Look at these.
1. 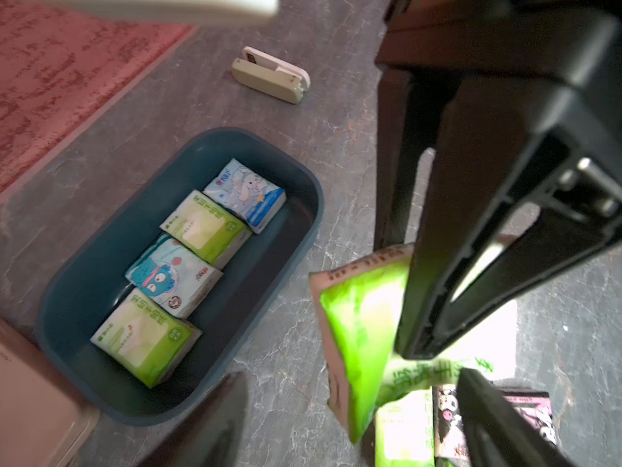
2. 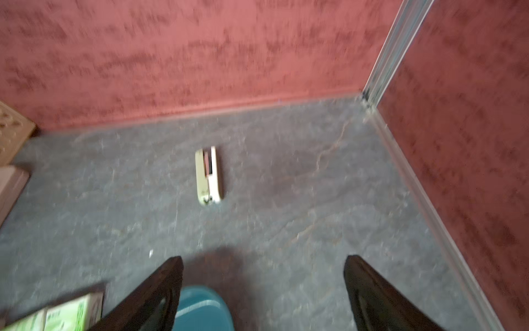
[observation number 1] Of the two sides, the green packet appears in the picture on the left.
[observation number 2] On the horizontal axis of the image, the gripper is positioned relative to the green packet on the right.
